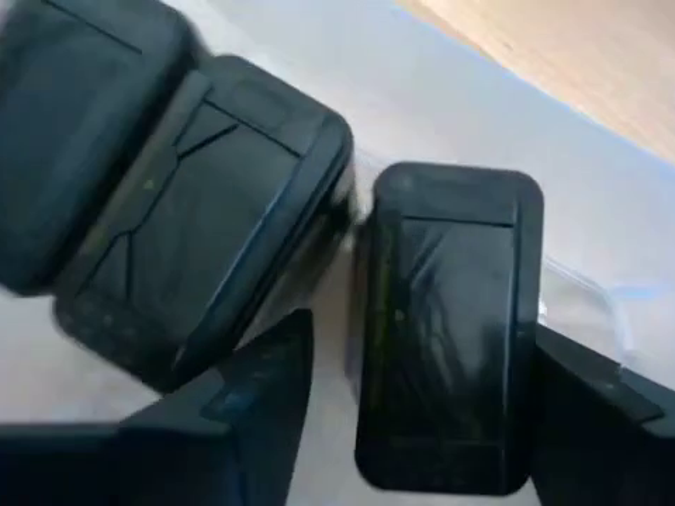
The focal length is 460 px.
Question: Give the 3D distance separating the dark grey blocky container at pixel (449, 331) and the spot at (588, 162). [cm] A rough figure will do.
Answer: Roughly 12cm.

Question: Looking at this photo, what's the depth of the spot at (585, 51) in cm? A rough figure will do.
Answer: Roughly 16cm.

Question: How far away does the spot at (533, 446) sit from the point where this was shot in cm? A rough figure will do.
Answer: Roughly 9cm.

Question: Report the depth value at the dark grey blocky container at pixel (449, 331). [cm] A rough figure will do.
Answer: Roughly 8cm.

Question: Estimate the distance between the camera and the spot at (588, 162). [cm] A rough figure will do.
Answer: Roughly 16cm.

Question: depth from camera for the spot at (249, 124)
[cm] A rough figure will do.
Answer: Roughly 8cm.

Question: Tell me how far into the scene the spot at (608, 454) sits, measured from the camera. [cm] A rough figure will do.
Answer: Roughly 7cm.

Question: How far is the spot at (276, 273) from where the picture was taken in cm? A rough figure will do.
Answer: Roughly 8cm.

